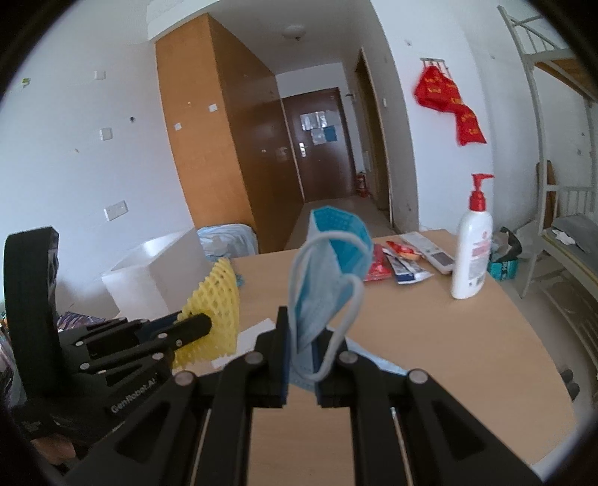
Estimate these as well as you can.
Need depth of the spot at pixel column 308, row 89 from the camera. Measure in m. 3.207 meters
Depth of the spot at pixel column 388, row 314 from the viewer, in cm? 32.7 centimeters
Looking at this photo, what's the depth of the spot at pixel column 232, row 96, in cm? 151.8 centimeters
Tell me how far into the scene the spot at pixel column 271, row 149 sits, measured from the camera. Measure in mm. 2470 millimeters
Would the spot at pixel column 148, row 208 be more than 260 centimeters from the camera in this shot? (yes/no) no
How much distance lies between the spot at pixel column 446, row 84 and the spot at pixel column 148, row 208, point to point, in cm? 219.7 centimeters
